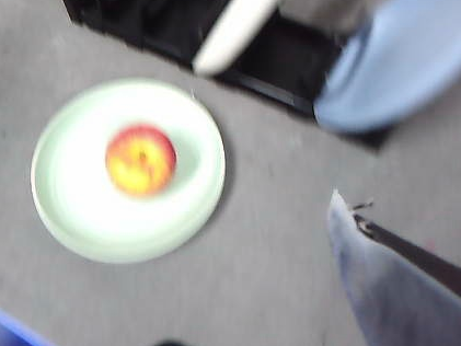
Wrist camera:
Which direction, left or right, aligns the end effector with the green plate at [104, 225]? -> left
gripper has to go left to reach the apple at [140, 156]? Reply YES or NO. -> YES
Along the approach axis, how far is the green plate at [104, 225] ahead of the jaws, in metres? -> roughly 0.311m
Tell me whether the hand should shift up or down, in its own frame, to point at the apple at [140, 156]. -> down
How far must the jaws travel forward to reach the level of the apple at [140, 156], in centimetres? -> roughly 30.5cm
